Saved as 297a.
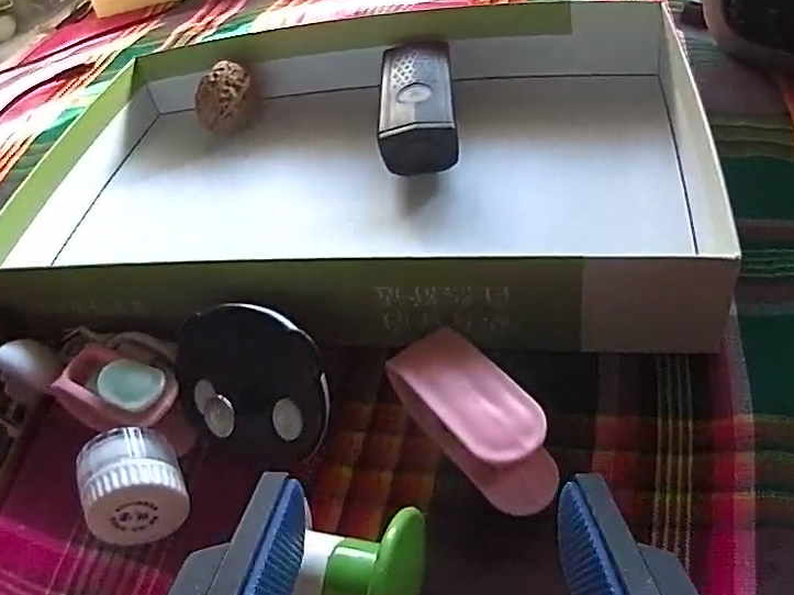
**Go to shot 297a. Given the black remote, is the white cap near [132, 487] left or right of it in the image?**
left

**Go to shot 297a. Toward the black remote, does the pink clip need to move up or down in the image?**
up

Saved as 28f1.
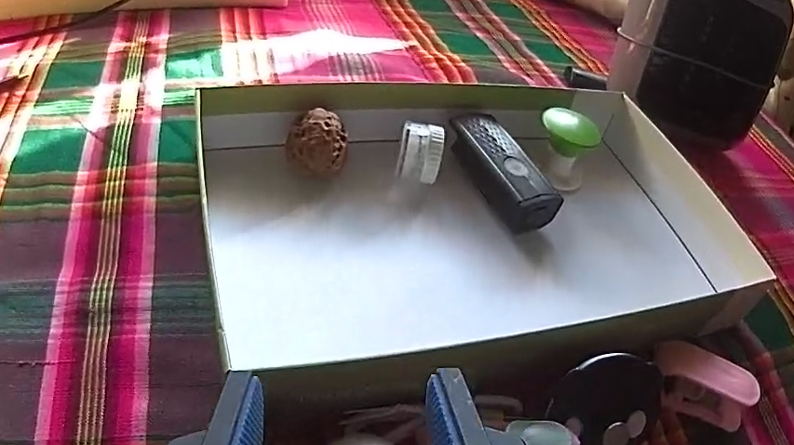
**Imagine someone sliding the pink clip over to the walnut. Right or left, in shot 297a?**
left

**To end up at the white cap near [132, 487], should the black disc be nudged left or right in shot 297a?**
left

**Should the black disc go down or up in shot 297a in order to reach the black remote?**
up

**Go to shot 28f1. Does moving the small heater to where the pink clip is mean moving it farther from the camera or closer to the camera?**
closer

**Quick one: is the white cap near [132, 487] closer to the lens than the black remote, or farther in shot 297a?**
closer

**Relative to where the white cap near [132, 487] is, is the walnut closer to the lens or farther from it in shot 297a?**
farther

